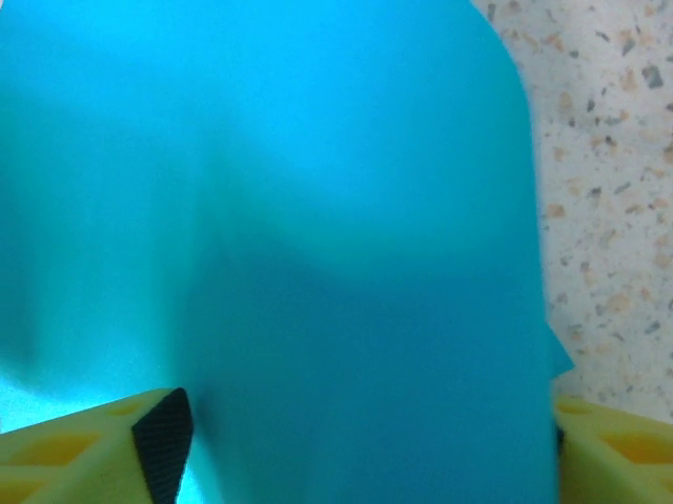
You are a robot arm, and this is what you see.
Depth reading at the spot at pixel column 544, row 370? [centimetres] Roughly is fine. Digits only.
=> 9
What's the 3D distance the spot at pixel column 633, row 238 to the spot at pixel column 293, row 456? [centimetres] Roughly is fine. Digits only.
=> 9
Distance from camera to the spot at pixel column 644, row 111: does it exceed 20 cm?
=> no
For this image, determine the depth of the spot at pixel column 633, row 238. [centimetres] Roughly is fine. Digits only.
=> 9
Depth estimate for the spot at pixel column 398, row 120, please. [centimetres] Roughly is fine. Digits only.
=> 9
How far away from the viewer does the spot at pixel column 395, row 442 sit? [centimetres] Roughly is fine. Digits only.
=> 10
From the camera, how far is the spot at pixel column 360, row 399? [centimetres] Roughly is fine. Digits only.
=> 10
